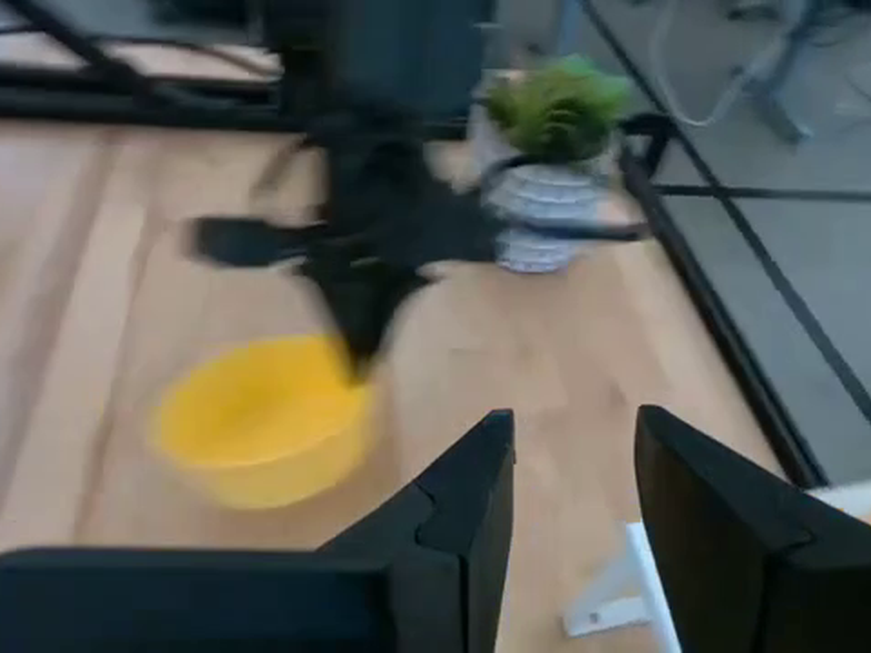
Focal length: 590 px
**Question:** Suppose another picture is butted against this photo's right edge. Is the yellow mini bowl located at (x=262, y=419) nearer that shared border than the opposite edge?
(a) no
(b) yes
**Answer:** a

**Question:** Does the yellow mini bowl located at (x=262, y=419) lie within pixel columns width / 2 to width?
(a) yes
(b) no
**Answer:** b

